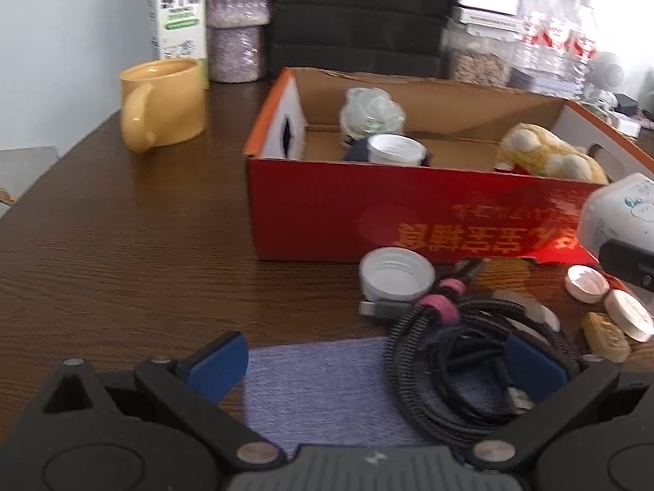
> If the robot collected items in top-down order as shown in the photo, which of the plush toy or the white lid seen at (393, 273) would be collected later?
the white lid
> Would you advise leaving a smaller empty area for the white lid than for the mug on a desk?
yes
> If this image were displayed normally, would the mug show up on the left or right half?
left
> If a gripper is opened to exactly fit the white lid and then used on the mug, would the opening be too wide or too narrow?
too narrow
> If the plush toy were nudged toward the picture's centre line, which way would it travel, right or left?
left
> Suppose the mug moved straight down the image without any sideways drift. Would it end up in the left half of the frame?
yes
